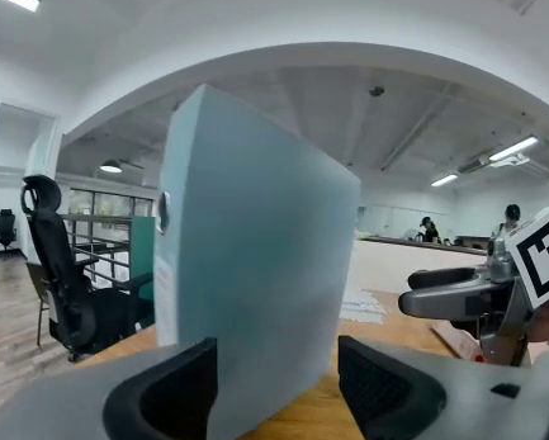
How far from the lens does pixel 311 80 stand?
9.370ft

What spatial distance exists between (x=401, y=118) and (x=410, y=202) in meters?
3.091

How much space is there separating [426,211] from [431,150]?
215.9cm

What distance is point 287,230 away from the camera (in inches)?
6.21

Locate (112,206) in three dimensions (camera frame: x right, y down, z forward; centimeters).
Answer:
(-513.2, -57.9, 505.3)

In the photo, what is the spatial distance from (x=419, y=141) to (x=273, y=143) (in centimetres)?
517.7

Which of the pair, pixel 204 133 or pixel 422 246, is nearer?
pixel 204 133

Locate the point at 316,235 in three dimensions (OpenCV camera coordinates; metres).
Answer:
(0.042, 0.015, 0.190)

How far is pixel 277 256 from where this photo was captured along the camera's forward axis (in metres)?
0.152

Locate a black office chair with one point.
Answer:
(62, 278)

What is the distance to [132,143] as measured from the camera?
4544mm

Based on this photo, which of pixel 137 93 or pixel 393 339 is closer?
pixel 393 339

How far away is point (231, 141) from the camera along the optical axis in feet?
0.391

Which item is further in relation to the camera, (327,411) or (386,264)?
(386,264)

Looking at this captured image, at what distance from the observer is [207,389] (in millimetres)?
64

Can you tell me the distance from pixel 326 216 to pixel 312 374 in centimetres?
22.8

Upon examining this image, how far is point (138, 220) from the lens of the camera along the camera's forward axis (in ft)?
3.912

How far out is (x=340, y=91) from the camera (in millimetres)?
3002
